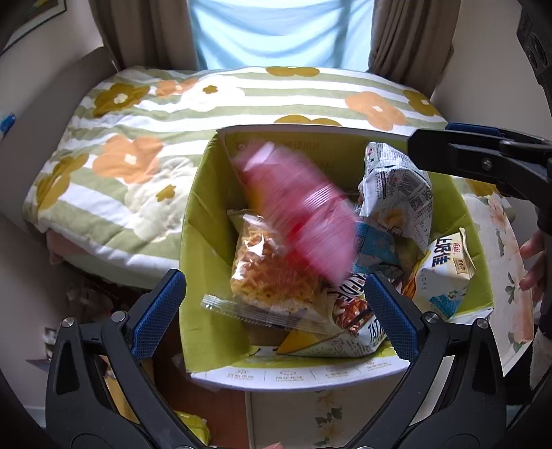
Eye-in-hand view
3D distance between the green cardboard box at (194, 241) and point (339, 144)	20.3 cm
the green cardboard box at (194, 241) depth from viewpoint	17.0 cm
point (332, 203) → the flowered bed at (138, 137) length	74.9 cm
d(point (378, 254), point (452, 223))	11.7 cm
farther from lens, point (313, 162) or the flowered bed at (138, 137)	the flowered bed at (138, 137)
